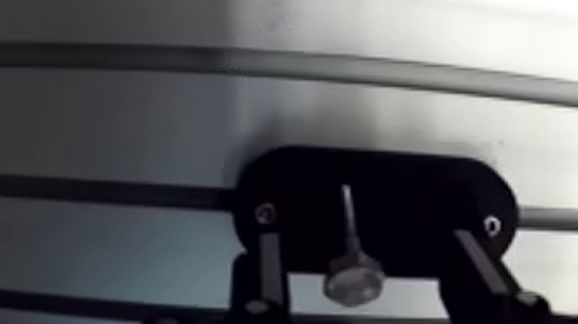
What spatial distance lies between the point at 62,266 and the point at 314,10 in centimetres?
13.4

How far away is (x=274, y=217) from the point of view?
216 mm

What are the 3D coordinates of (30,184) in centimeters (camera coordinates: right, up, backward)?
(-9.7, -0.8, -22.9)

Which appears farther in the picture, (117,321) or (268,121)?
(117,321)

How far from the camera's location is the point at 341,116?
0.222 meters

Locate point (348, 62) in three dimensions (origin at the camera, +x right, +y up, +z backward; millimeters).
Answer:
(21, 35, -221)

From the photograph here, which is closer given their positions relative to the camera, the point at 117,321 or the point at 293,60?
the point at 293,60

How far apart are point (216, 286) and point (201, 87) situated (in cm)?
7.6

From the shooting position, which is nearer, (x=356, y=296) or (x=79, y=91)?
(x=356, y=296)

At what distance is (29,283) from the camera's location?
236 millimetres

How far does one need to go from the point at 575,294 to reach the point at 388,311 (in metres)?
0.083

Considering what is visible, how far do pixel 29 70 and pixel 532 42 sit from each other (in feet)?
0.584

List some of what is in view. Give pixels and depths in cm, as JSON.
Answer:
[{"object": "bolt", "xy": [354, 276], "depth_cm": 18.1}, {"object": "black oval holder", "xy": [401, 192], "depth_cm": 21.9}, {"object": "slotted table", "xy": [385, 24], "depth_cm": 21.2}]

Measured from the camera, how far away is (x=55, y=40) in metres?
0.208

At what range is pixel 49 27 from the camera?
20.7 cm

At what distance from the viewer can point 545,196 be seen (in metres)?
0.233

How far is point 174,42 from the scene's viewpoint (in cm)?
21.1

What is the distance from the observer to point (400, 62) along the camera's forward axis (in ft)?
0.715
